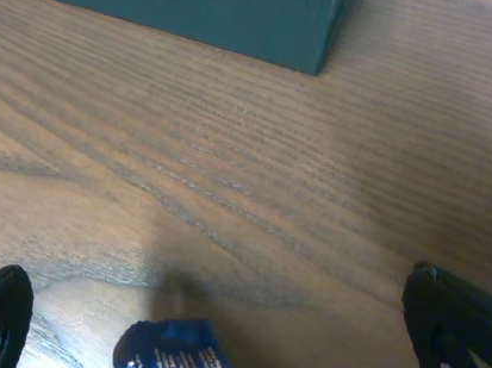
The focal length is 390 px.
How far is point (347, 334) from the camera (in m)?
0.14
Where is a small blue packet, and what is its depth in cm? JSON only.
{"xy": [168, 343], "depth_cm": 11.8}
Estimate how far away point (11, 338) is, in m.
0.09
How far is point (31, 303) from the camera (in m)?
0.10
